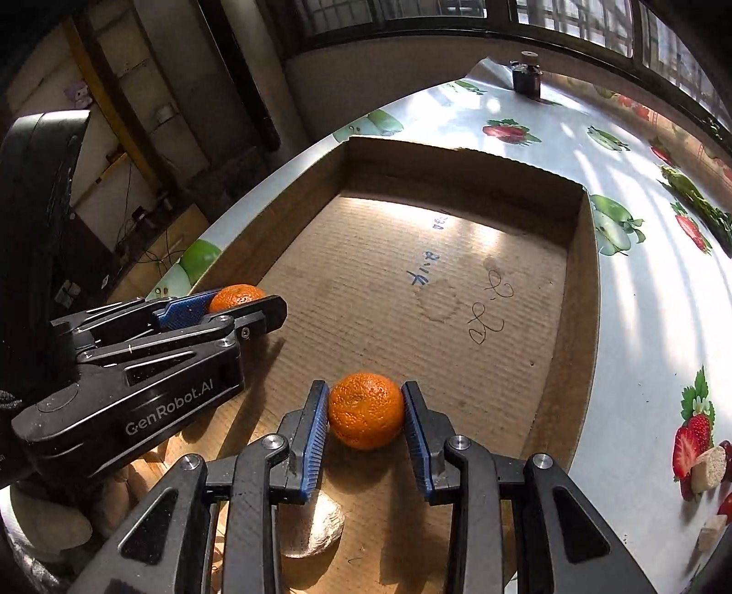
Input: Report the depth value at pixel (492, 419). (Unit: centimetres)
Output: Around 11.6 cm.
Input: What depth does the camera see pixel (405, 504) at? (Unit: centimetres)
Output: It's 10.4 cm away.
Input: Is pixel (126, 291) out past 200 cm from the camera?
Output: no
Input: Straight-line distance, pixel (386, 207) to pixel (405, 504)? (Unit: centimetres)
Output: ~19.5 cm
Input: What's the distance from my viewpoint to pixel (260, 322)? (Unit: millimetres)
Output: 129 mm.
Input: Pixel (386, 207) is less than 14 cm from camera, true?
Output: no
